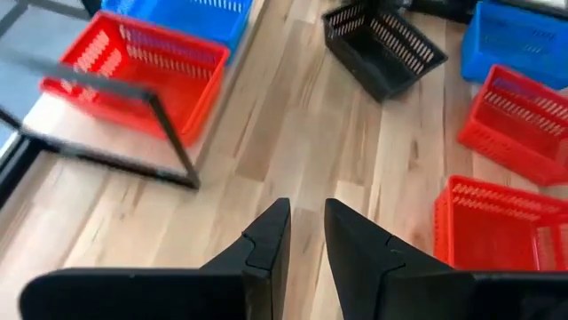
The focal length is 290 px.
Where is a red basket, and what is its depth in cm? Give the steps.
Position in the image: (516, 132)
Edges: (507, 166), (548, 88)
Apparent size = sqrt((548 - 507)^2 + (166 - 88)^2) = 88 px
Actual size: about 11.7 cm
Depth = focal length * actual size / apparent size = 290 * 11.7 / 88 = 38.6 cm
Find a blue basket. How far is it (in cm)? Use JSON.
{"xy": [516, 38], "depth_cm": 46.4}
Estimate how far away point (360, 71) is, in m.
0.41
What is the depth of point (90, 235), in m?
0.32
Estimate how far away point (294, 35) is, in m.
0.46
